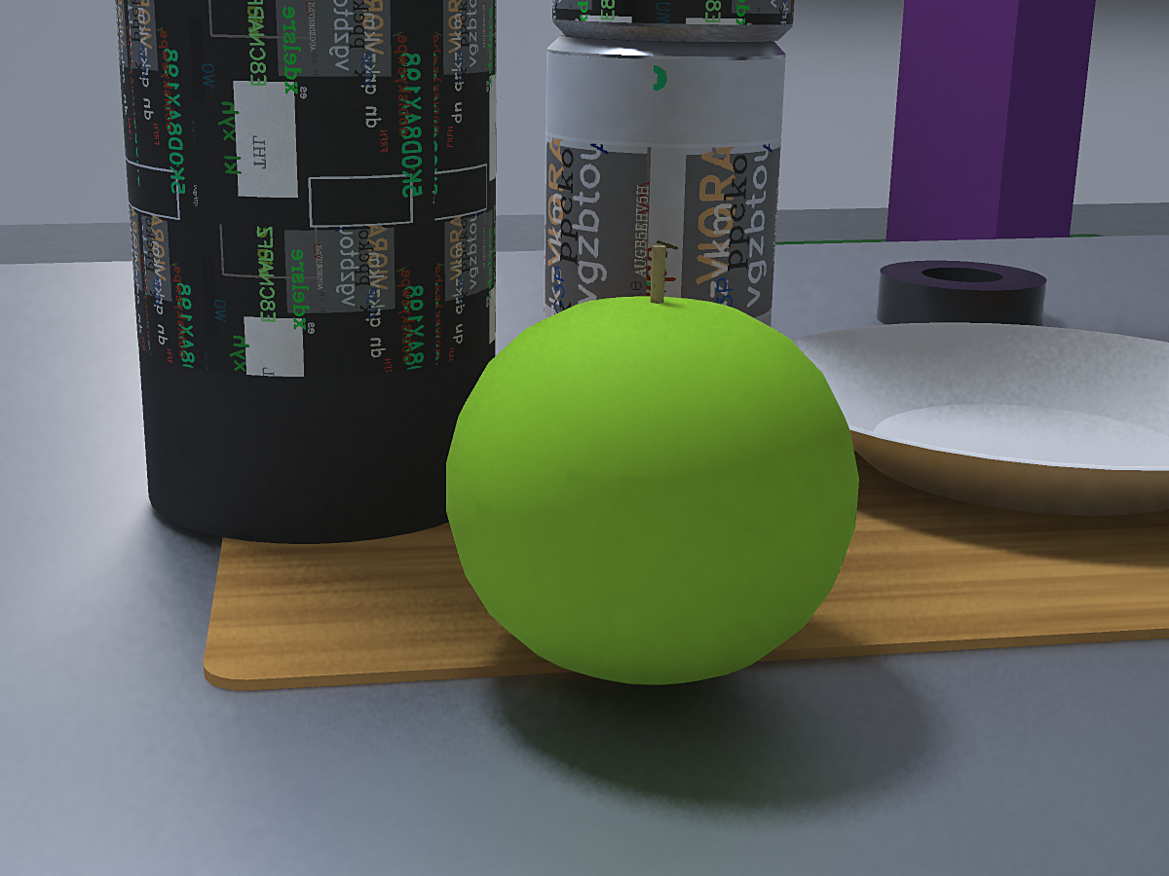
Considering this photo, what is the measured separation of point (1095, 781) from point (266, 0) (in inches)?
8.73

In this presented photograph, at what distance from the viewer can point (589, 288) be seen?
0.464 meters

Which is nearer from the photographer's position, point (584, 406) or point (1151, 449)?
point (584, 406)

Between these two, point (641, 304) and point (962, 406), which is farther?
point (962, 406)

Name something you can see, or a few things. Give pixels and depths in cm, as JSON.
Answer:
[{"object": "can", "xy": [661, 170], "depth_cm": 44.7}, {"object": "plate", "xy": [1006, 413], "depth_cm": 45.8}]

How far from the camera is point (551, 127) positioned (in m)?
0.468

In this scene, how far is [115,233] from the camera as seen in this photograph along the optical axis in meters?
4.448

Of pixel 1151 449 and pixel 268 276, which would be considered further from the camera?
pixel 1151 449

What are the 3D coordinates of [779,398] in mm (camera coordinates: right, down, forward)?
(33, -7, 258)

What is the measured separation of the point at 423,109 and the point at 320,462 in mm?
83

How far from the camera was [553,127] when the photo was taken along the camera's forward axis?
46.6 cm

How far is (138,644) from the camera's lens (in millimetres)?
302

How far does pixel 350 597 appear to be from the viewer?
1.056 ft

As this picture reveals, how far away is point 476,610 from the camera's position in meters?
0.316

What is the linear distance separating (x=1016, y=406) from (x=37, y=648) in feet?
0.972

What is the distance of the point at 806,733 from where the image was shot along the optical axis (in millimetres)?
272

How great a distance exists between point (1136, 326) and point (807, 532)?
15.86 inches

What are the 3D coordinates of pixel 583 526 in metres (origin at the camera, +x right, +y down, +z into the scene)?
(0.000, 0.014, 0.249)
